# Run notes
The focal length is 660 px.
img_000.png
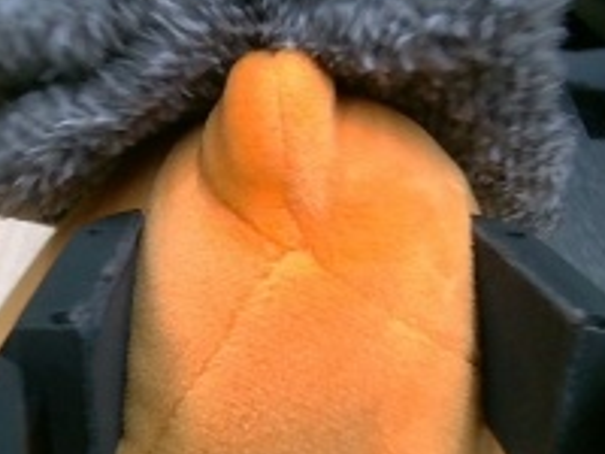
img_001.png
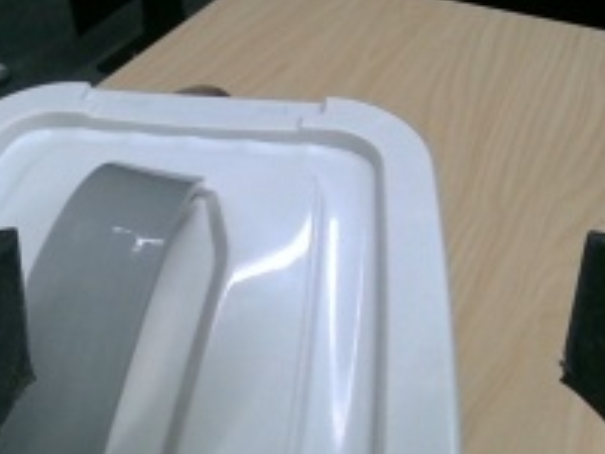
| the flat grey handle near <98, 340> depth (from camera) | 0.122 meters |
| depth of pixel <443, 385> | 0.155 meters |
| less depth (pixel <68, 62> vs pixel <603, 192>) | pixel <603, 192> |
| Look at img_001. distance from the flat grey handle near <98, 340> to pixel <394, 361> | 0.072 meters |
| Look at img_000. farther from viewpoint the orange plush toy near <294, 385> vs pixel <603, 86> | pixel <603, 86> |
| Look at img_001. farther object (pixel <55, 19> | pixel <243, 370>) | pixel <55, 19> |
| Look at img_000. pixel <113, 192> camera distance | 0.098 meters |
